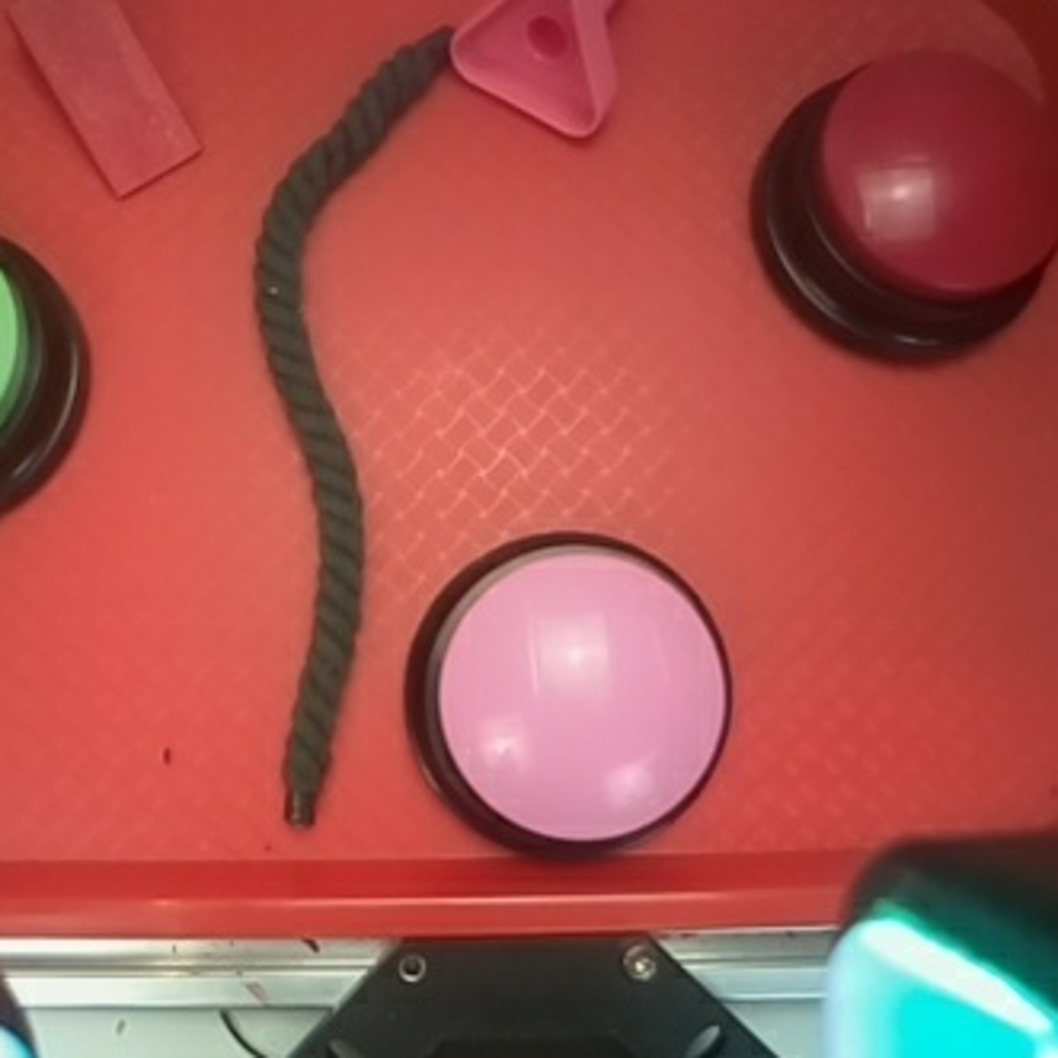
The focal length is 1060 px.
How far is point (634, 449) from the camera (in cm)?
30.2
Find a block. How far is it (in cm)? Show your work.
Location: (107, 81)
Endpoints: (58, 107), (146, 55)
Apparent span = √((146 − 58)² + (107 − 55)²) = 102 px
Real span ≈ 3.0 cm
Depth = focal length × real span / apparent span = 1060 × 3.0 / 102 = 31.2 cm
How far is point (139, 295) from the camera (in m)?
0.30
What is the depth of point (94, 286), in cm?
30.4
